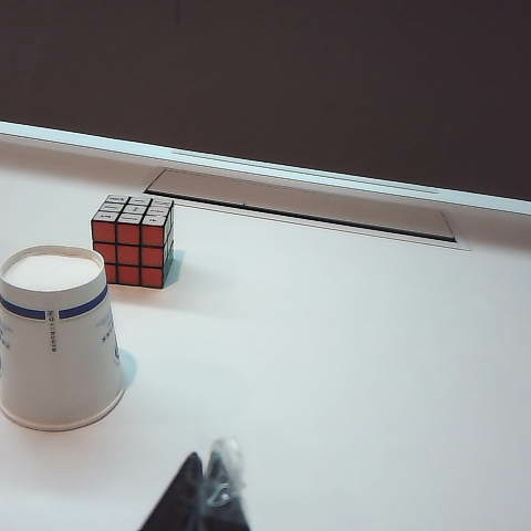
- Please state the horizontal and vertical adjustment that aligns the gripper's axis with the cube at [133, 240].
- left: 94 millimetres; down: 113 millimetres
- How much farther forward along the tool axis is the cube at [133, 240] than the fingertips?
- approximately 288 millimetres
